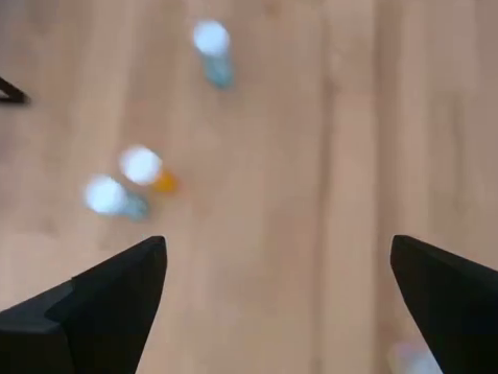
### If the cap located at column 105, row 196 were knocked straight sideways toward the farther of the photo's left and right edges, which edge would it head for, right or left?
Right.

### Measured horizontally, which is nearer the right border of the photo: the cap located at column 105, row 196 or the small pale blue bottle located at column 210, row 36?
The small pale blue bottle.

